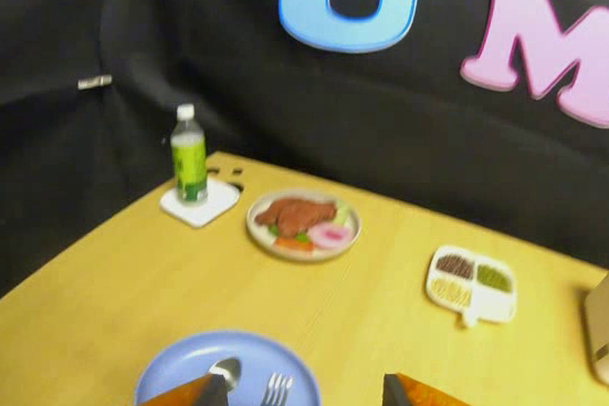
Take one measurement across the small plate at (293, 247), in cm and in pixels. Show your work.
Actual span: about 21.0 cm
Opposite edges: (247, 225), (360, 225)
Span in the image = 360 - 247 = 113 px
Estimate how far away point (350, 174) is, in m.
0.85
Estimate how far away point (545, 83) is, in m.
0.55
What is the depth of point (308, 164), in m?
0.88
